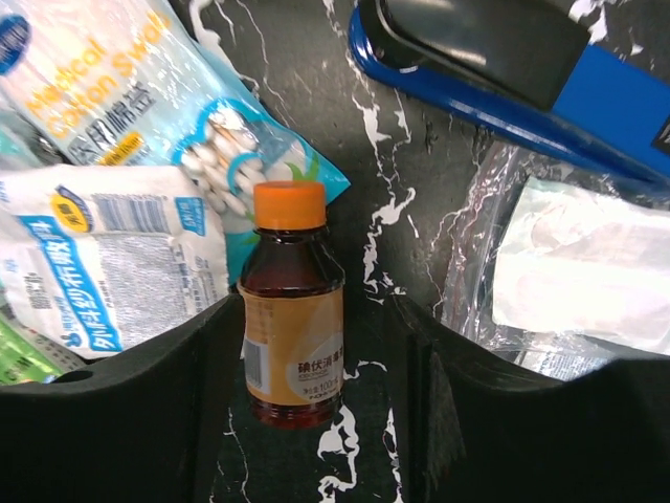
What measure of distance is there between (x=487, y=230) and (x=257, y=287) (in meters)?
0.105

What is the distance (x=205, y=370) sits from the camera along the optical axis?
0.320 ft

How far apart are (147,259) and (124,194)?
0.029 meters

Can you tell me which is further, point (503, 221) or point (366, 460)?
point (366, 460)

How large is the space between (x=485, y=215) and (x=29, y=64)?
0.198 m

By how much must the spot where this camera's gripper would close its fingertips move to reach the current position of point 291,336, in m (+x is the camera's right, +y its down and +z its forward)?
(-0.009, 0.014, 0.008)

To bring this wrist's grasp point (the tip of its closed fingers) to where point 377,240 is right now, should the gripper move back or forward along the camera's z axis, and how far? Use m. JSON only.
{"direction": "forward", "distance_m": 0.041}

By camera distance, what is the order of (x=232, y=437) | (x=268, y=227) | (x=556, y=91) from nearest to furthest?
(x=556, y=91) → (x=268, y=227) → (x=232, y=437)

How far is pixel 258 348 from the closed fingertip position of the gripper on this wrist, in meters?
0.032

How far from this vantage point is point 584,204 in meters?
0.171

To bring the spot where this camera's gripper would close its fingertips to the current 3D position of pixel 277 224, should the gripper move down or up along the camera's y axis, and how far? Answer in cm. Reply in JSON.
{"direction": "up", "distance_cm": 2.8}

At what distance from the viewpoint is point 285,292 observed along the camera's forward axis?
153mm

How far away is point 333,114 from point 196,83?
0.056 m

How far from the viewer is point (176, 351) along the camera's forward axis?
3.47 inches

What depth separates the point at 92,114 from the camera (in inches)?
6.51

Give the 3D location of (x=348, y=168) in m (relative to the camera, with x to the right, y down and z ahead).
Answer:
(0.005, -0.038, 0.182)

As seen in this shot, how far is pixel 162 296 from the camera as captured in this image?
0.572 feet

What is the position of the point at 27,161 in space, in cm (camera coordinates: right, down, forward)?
(-13.3, -4.0, 17.6)

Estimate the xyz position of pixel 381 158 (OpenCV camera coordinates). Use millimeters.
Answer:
(20, -42, 180)

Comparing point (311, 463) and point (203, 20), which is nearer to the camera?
point (203, 20)

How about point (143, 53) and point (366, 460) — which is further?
point (366, 460)

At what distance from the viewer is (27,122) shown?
0.573 feet

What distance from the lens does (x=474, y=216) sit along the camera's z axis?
0.606 feet

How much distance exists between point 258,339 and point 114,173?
0.266ft

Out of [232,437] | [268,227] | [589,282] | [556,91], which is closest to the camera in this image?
[556,91]

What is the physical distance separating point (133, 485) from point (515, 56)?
13.8 centimetres

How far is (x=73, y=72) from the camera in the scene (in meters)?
0.162
